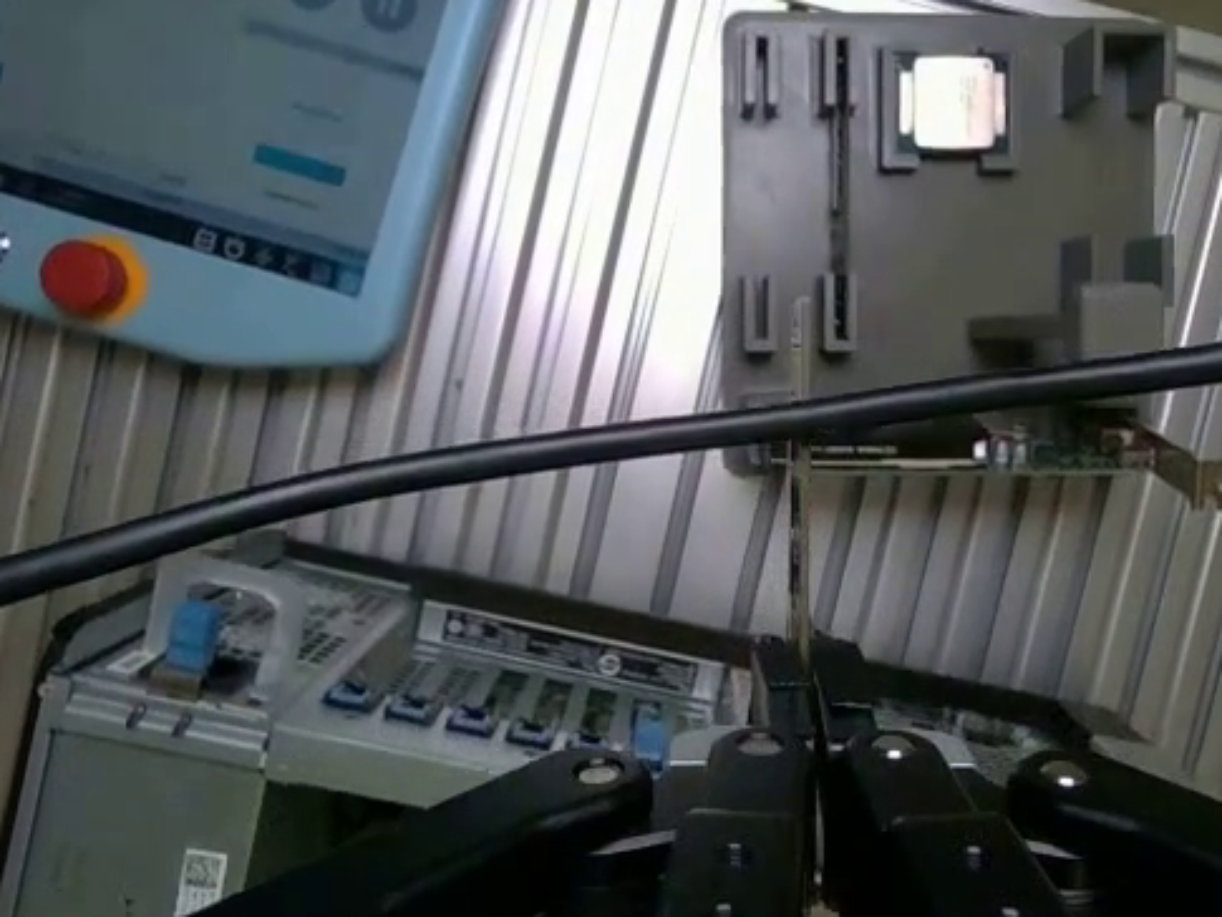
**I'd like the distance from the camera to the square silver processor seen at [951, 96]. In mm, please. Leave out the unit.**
456

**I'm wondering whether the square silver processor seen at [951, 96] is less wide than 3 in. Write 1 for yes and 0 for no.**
1

